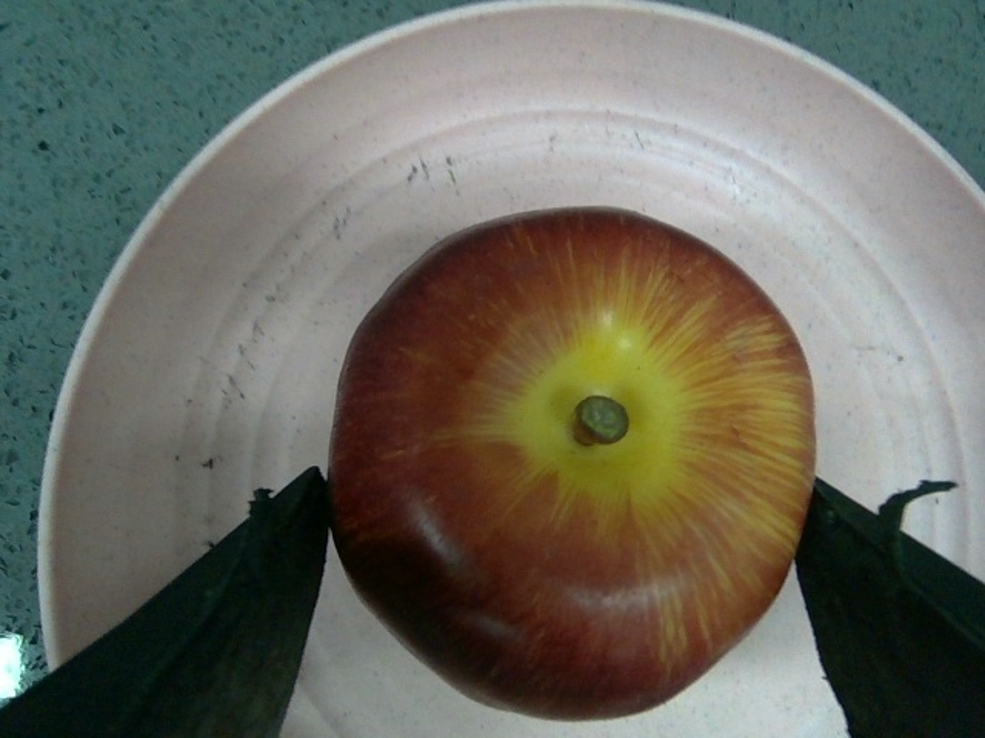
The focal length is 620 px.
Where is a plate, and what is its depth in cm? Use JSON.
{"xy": [459, 119], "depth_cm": 15.1}
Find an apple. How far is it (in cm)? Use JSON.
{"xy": [573, 452], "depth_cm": 8.1}
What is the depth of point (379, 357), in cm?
8.8
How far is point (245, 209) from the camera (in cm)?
13.8
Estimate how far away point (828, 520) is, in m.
0.09
